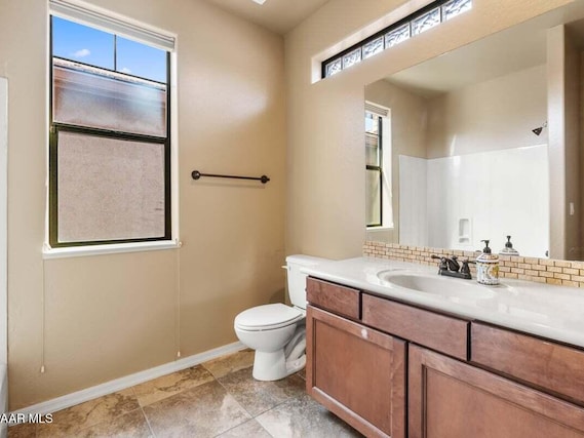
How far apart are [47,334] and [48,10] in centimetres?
185

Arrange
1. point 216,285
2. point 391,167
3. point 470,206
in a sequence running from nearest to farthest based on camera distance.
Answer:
point 470,206, point 391,167, point 216,285

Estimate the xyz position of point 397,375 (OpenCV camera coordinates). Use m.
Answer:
(0.43, 0.64, 1.29)

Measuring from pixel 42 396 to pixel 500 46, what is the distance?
3.03m

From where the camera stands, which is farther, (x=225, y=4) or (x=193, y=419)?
(x=225, y=4)

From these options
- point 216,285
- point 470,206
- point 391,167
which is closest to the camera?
point 470,206

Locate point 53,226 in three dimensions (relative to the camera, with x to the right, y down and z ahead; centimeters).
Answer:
(-141, 4, 180)

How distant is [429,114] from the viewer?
1.86m

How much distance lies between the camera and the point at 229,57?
2.44 meters

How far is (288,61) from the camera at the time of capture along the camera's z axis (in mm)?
2730

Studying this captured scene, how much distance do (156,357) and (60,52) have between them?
2.03 m

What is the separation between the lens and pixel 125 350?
2.00 metres

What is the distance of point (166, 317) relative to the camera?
7.11 ft

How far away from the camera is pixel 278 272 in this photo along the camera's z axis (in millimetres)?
2792

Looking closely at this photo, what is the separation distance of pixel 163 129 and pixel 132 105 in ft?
0.80

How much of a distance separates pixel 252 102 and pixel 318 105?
55 cm

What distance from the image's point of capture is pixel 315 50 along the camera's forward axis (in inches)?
96.0

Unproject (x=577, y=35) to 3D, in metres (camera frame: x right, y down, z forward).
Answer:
(1.17, -0.75, 1.33)

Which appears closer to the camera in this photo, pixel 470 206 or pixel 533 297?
pixel 533 297

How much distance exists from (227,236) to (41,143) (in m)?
1.30

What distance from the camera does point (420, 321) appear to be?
3.98 feet

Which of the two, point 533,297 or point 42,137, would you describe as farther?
point 42,137

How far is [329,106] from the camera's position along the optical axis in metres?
2.36
